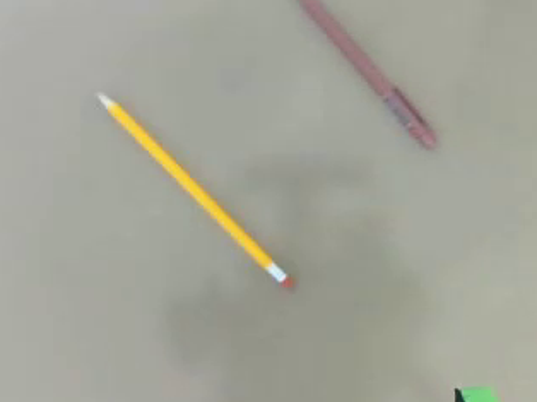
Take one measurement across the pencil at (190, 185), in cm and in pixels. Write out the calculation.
Physical size ≈ 18.7 cm
Endpoints: (99, 94), (291, 286)
Size in the image = √((291 − 99)² + (286 − 94)²) = 272 px
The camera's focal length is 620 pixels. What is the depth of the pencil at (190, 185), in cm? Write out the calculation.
Depth = focal length × physical size ÷ size in the image = 620 × 18.7 ÷ 272 = 42.6 cm
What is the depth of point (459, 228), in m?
0.40
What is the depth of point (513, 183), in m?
0.39
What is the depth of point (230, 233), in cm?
40.5
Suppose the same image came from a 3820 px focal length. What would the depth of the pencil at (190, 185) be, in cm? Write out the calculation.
Depth = focal length × physical size ÷ size in the image = 3820 × 18.7 ÷ 272 = 262.6 cm
